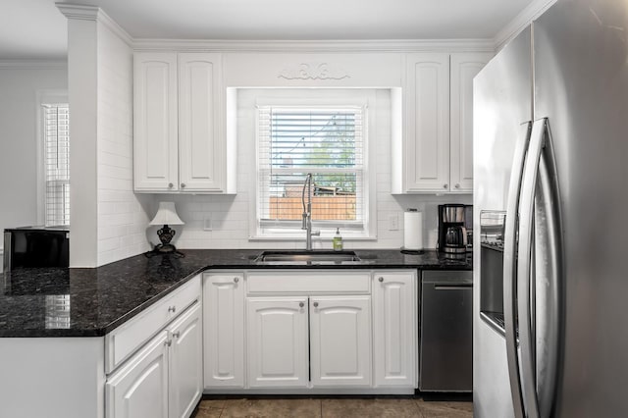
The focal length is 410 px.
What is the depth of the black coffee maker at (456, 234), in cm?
300.4
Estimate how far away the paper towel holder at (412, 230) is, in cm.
316.4
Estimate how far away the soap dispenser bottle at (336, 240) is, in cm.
318.9
